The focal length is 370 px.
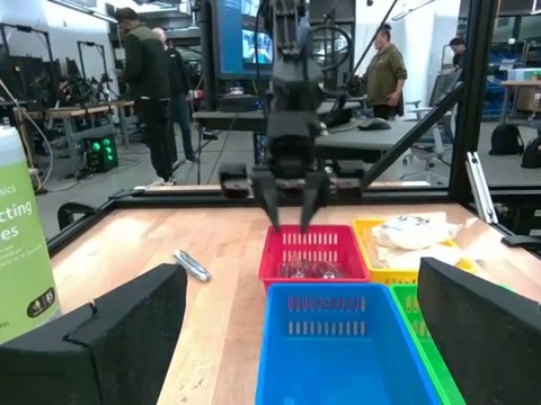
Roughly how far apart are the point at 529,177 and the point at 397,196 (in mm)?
2949

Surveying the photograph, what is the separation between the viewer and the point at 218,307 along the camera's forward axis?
43.2cm

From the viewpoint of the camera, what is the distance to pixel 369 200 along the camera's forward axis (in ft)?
2.547

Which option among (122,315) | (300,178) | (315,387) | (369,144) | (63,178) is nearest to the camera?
(122,315)

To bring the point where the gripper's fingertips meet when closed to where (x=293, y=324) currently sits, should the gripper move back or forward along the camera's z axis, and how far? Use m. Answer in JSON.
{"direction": "forward", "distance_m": 0.261}

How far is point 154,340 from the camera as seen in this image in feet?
0.271

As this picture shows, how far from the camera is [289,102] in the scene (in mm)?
456

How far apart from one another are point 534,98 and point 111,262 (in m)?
4.784

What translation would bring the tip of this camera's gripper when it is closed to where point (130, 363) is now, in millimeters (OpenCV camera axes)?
(-37, 12, -38)

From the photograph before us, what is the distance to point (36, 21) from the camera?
426.4 centimetres

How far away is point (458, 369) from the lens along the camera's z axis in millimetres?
87

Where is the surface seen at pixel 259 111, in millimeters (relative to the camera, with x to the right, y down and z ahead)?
(-39, -319, 1289)

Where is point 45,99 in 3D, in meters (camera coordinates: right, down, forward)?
(-2.245, -1.029, 3.597)

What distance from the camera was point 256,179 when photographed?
1.458ft

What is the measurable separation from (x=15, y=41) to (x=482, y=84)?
4659mm

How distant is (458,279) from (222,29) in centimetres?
125.6

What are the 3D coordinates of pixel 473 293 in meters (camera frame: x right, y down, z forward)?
(0.045, 0.020, 0.081)

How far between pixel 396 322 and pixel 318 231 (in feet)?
0.715

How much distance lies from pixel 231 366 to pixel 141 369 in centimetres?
29.0

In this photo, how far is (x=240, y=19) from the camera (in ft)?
4.061

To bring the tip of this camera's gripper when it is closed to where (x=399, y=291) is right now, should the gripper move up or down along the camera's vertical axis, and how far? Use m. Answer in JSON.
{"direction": "down", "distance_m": 0.068}

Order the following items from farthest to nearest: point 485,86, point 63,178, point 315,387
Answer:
point 63,178 > point 485,86 > point 315,387

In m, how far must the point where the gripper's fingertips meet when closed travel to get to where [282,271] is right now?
0.396

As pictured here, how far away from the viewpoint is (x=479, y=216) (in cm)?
68.0

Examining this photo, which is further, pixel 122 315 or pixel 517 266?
pixel 517 266

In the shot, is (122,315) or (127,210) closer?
(122,315)

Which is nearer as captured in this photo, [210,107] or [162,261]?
[162,261]
